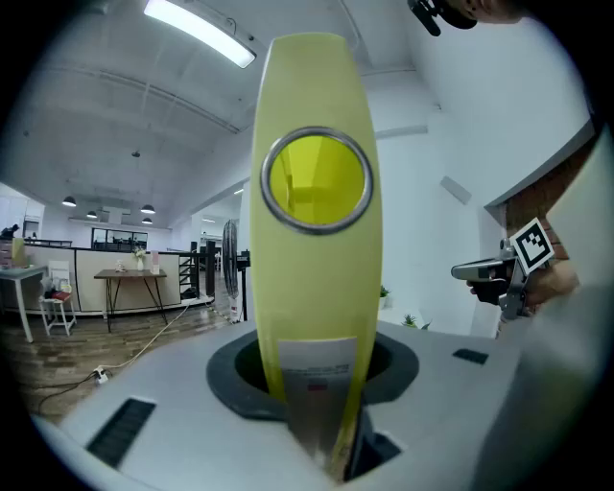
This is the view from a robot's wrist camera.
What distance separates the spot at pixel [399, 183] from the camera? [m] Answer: approx. 0.9m
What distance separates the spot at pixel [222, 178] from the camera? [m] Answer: approx. 2.2m
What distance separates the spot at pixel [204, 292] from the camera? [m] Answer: approx. 2.7m
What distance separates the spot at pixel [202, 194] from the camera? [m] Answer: approx. 2.7m
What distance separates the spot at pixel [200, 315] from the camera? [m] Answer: approx. 1.9m
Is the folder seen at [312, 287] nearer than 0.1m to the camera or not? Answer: yes
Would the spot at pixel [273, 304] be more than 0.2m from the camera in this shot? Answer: no
